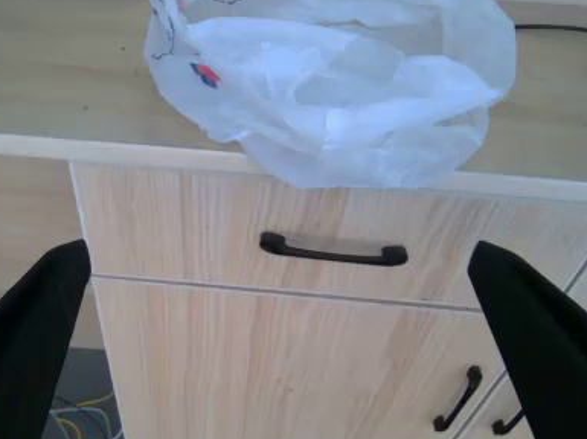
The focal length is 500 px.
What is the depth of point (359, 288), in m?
0.470
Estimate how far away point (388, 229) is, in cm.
41.9
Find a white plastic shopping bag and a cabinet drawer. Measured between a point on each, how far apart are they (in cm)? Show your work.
White plastic shopping bag: pixel (349, 81), depth ≈ 30.5 cm
Cabinet drawer: pixel (177, 223), depth ≈ 42.9 cm
Offset in the image plane ≈ 14.3 cm
Depth offset = 42.9 - 30.5 = 12.4 cm
Straight-line distance = sqrt(offset in the image plane^2 + depth offset^2) = sqrt(14.3^2 + 12.4^2) = 18.9 cm
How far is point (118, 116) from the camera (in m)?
0.409
